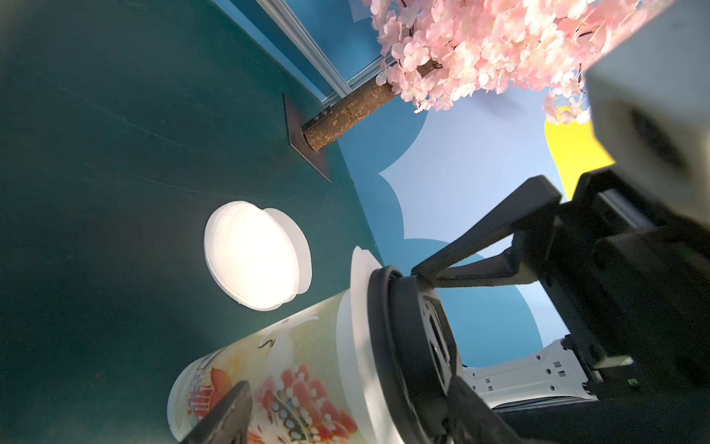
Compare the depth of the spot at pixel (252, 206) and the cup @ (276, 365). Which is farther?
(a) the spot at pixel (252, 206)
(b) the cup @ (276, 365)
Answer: (a) the spot at pixel (252, 206)
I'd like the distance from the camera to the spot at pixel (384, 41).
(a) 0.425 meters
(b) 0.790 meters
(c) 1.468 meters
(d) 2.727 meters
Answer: (a) 0.425 meters
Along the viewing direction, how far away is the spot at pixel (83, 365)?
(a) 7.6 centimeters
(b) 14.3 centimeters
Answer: (b) 14.3 centimeters
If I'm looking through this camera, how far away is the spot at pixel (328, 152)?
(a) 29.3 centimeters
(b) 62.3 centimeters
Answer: (b) 62.3 centimeters
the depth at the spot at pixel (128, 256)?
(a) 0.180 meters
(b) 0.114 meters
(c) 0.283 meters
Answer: (a) 0.180 meters
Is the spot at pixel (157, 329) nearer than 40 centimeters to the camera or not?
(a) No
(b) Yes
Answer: (b) Yes
